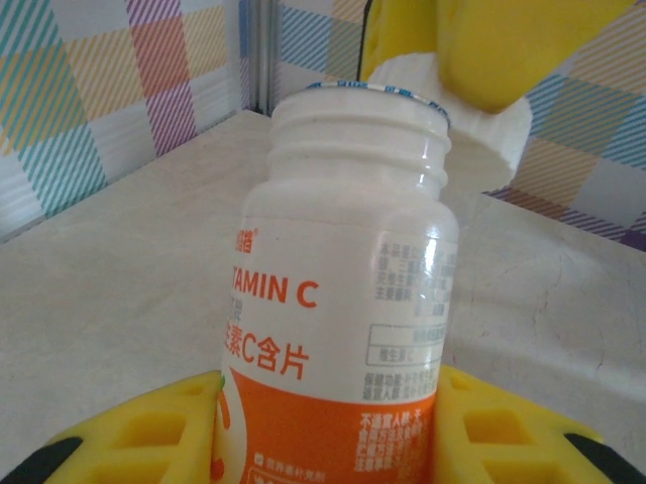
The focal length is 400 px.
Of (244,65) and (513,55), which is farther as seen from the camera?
(244,65)

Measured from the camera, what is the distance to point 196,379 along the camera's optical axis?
0.272ft

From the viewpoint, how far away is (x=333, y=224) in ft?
0.208

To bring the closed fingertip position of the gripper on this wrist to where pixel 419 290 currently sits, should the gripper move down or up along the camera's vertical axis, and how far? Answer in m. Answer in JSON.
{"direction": "up", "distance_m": 0.027}

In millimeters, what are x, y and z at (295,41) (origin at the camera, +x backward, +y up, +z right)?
(-670, 343, -37)

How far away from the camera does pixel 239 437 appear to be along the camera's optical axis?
0.068 metres

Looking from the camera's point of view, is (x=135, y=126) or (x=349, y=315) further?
(x=135, y=126)

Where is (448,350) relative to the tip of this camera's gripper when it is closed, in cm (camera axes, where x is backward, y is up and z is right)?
(-28.3, -6.7, 12.4)

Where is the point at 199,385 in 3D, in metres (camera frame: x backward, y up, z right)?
(-0.081, -0.029, -0.024)

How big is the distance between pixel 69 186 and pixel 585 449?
0.542 meters

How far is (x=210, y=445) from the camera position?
0.074 metres

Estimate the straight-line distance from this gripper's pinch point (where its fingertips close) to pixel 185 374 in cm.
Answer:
27.2

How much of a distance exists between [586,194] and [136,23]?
0.657 m

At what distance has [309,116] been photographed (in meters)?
0.066

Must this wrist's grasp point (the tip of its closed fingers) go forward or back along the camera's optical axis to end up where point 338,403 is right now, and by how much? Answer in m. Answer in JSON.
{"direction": "back", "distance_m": 0.029}

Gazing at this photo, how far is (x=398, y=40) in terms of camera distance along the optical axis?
12.6cm

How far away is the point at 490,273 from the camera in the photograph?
18.13 inches

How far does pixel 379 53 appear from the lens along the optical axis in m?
0.126

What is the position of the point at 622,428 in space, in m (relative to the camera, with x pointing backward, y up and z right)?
(-0.334, -0.157, 0.259)

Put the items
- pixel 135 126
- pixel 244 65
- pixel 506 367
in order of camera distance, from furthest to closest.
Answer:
pixel 244 65
pixel 135 126
pixel 506 367

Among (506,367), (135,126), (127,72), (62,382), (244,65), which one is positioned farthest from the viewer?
(244,65)

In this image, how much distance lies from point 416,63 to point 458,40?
0.036 feet

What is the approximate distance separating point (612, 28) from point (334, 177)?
591 millimetres

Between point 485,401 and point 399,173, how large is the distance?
47mm

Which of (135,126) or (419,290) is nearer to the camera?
(419,290)

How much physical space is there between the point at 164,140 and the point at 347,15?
340 millimetres

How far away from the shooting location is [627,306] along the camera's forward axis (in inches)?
17.45
